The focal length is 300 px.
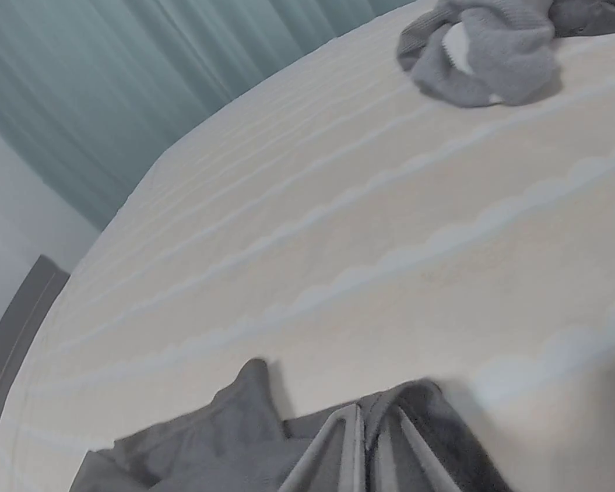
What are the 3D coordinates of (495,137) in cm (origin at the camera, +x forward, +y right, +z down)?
(17.0, 12.2, -7.4)

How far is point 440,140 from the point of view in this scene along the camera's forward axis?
0.200 meters

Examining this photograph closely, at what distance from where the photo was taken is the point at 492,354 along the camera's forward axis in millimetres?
97

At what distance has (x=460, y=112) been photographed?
0.688 ft

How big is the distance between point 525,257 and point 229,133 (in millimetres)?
678

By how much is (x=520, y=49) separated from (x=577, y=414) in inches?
8.69

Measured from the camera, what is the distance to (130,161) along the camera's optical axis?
1.766 meters

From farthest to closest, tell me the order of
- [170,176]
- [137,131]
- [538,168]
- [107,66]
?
1. [137,131]
2. [107,66]
3. [170,176]
4. [538,168]

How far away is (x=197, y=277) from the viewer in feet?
0.918

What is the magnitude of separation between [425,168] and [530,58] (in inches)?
4.41

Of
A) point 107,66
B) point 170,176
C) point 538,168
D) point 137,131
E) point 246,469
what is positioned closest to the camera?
point 246,469

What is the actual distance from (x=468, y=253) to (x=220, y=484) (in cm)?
15.8

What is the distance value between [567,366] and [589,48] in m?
0.295

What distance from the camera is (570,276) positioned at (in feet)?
0.306

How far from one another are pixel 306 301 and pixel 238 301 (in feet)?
0.209

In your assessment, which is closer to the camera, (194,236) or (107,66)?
(194,236)

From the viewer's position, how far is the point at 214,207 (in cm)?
37.7

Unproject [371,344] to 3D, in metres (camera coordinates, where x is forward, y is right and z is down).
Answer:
(0.132, 0.029, 0.045)

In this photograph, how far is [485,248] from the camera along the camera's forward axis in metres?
0.127

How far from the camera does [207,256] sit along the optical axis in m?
0.296

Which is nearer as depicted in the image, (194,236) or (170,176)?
(194,236)

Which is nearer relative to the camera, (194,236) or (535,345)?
(535,345)

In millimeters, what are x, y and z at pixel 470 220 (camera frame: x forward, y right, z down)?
(142, 84, -14)
